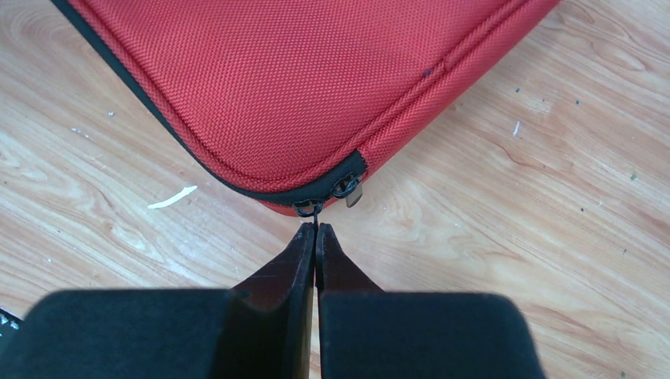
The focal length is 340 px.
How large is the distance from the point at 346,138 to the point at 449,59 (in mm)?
60

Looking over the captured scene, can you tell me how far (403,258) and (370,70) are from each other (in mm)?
130

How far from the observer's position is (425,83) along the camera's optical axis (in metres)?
0.149

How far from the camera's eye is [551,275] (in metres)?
0.231

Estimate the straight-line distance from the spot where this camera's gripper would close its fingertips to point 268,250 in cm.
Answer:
8.5

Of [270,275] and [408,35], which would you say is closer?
[270,275]

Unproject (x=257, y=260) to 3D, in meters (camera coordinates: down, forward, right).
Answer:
(0.048, 0.222, -0.049)

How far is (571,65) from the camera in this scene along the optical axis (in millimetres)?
251

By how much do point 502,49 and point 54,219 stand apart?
0.282 meters

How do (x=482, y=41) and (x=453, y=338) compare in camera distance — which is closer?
(x=453, y=338)

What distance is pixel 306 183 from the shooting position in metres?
0.140

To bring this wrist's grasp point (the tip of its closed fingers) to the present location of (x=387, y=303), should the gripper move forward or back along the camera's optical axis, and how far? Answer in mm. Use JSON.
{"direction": "back", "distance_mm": 116}

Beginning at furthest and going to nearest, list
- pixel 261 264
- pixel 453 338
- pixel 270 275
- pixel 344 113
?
1. pixel 261 264
2. pixel 344 113
3. pixel 270 275
4. pixel 453 338

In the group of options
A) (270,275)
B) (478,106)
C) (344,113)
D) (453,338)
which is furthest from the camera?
(478,106)

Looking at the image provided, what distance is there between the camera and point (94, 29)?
0.465 feet

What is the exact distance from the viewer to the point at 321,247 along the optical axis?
112 millimetres

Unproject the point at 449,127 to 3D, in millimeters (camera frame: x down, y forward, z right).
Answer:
(-42, 240, 83)

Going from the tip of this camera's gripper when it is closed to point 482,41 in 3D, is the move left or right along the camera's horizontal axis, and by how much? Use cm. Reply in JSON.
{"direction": "right", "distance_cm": 7.6}

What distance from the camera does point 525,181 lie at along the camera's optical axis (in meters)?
0.238

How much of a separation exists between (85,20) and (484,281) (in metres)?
0.261

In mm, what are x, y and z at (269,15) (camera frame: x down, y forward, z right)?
(-76, 150, -28)

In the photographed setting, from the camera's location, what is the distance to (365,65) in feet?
0.482

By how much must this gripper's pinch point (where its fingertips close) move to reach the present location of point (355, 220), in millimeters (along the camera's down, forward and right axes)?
(3, 79, 22)

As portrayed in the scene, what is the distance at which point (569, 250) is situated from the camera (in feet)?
0.766

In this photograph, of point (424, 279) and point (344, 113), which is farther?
point (424, 279)

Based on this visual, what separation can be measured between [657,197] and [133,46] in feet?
1.110

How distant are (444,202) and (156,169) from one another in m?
0.196
